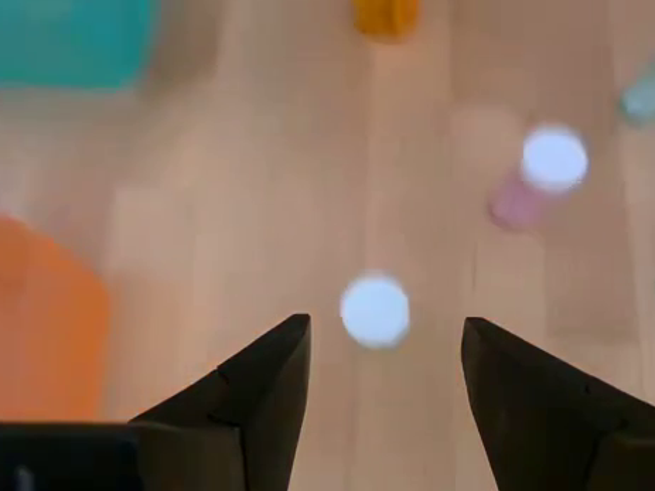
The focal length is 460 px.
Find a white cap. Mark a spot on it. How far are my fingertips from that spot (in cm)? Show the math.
Where the fingertips would meet: at (388, 339), depth: about 11.0 cm
White cap: at (555, 156), depth: about 18.5 cm
Ahead = object depth - fingertip depth = 18.5 - 11.0 = 7.5 cm
Right of the fingertips: about 7.5 cm
Down from the fingertips: about -6.1 cm
Straight-line distance = sqrt(ahead^2 + right^2 + down^2) = sqrt(7.5^2 + 7.5^2 + (-6.1)^2) = 12.2 cm
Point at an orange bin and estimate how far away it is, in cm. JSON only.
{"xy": [0, 306], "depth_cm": 23.0}
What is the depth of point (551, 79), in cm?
26.1
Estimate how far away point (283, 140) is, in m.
0.25
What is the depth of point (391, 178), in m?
0.25
